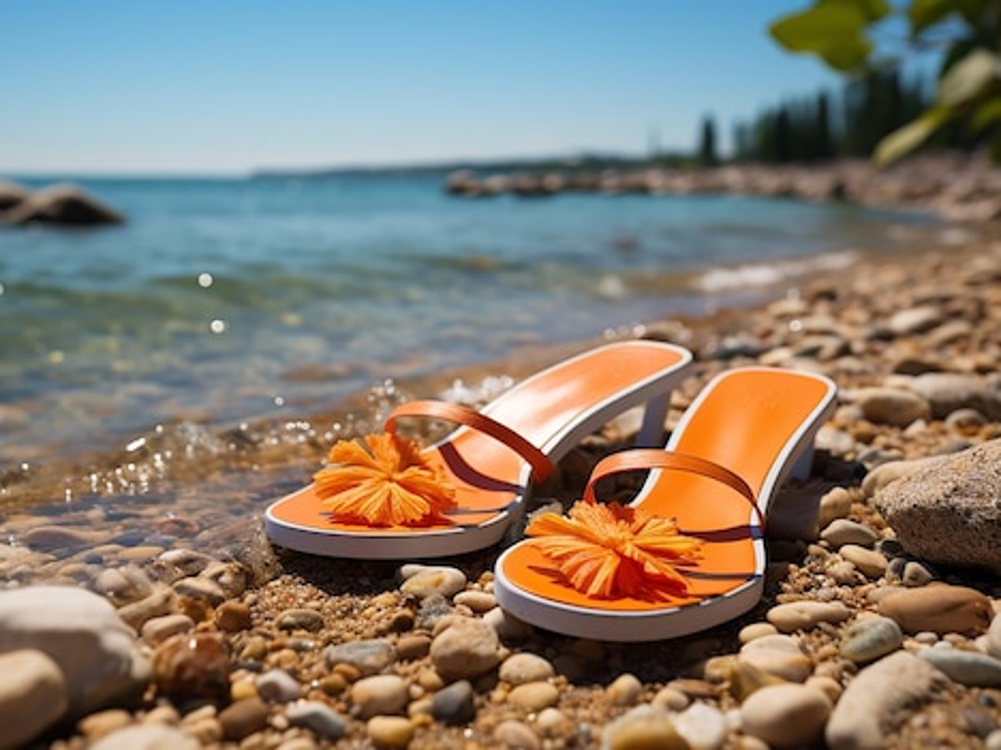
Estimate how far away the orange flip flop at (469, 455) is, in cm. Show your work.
Endpoints: (262, 525), (668, 407)
True span: about 19.8 cm
Span in pixels = sqrt((668 - 262)^2 + (525 - 407)^2) = 423 px
Focal length: about 960 px
Distance from the camera = focal length * true span / span in pixels = 960 * 19.8 / 423 = 44.9 cm
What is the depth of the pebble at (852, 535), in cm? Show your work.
Endpoints: (819, 535), (877, 535)
True span: about 2.5 cm
Span in pixels = 877 - 819 = 58 px
Distance from the camera = focal length * true span / span in pixels = 960 * 2.5 / 58 = 41.4 cm
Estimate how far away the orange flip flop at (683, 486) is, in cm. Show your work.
Endpoints: (559, 634), (831, 380)
True span: about 14.0 cm
Span in pixels = sqrt((831 - 559)^2 + (634 - 380)^2) = 372 px
Distance from the camera = focal length * true span / span in pixels = 960 * 14.0 / 372 = 36.1 cm
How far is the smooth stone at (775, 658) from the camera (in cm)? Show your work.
Endpoints: (741, 647), (812, 672)
True span: about 2.5 cm
Span in pixels = sqrt((812 - 741)^2 + (672 - 647)^2) = 75 px
Distance from the camera = focal length * true span / span in pixels = 960 * 2.5 / 75 = 32.0 cm
